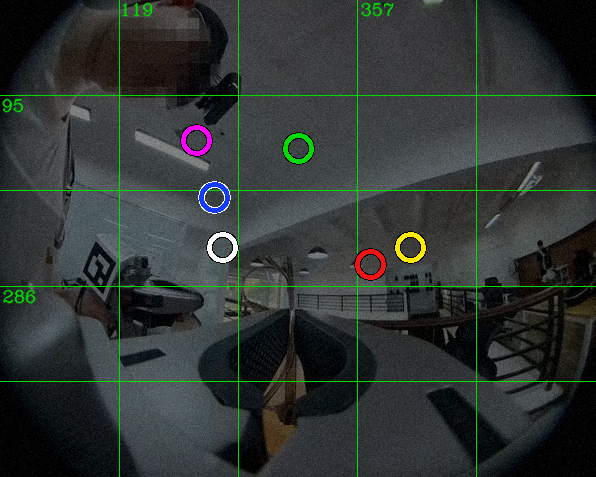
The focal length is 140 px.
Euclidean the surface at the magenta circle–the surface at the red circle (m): 7.63
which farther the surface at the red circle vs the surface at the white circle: surface at the red circle
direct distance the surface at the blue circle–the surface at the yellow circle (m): 7.59
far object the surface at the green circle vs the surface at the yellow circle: surface at the yellow circle
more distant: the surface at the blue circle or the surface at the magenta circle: surface at the blue circle
